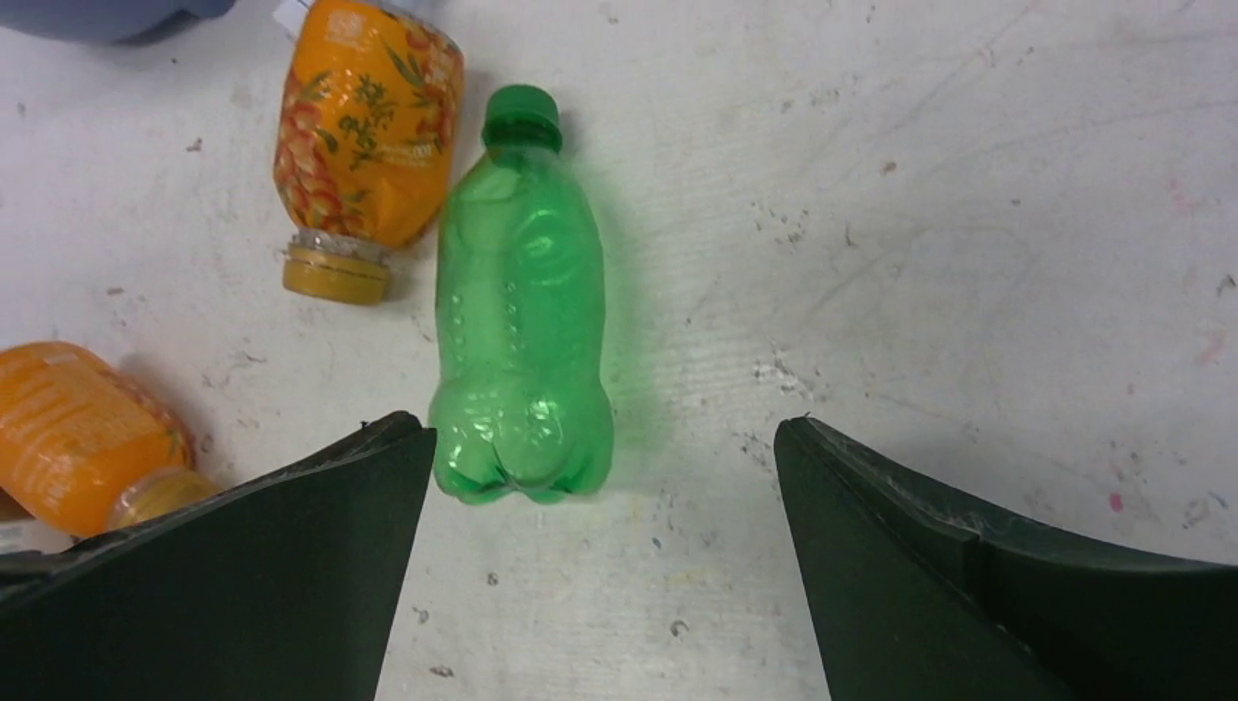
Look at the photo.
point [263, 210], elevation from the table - 0.0 cm
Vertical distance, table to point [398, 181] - 3.0 cm
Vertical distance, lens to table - 23.8 cm
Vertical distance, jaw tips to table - 9.6 cm
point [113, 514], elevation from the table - 4.1 cm
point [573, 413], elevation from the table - 5.4 cm
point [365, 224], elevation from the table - 3.7 cm
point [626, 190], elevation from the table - 0.0 cm
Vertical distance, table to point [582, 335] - 3.9 cm
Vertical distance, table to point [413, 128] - 3.5 cm
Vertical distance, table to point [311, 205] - 5.2 cm
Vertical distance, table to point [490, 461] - 6.5 cm
